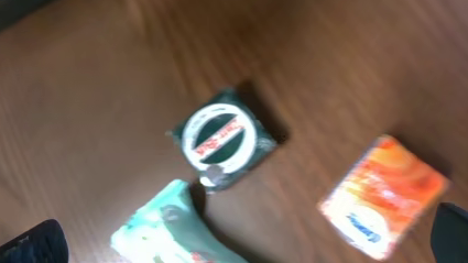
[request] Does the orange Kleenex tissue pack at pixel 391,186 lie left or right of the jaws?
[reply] Right.
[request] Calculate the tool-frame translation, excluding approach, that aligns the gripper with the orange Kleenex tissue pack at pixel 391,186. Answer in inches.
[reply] Right 4 in, then down 3 in.
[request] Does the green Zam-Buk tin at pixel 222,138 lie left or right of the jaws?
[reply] Left.
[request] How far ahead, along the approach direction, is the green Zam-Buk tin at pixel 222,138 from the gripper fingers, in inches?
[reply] About 7 in.
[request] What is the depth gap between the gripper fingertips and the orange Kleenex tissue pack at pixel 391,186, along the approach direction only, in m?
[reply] About 0.13 m.
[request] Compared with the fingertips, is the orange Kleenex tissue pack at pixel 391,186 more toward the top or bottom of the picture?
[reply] Top.
